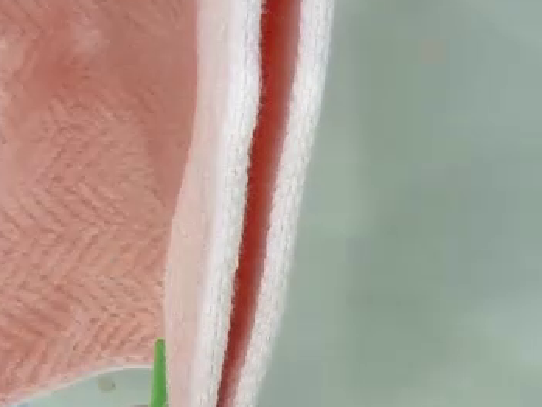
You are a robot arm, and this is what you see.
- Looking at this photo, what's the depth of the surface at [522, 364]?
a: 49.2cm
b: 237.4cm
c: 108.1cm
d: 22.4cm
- a
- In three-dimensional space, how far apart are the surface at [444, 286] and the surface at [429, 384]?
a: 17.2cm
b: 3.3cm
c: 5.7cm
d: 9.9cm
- d
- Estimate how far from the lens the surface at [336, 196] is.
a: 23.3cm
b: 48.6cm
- b
